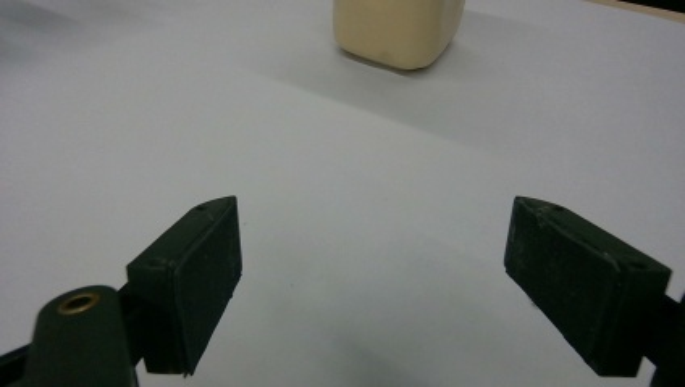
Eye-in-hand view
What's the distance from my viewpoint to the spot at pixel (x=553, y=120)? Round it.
23cm
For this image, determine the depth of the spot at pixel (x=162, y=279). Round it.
6cm
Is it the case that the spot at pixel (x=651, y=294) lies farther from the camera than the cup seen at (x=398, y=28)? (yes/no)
No
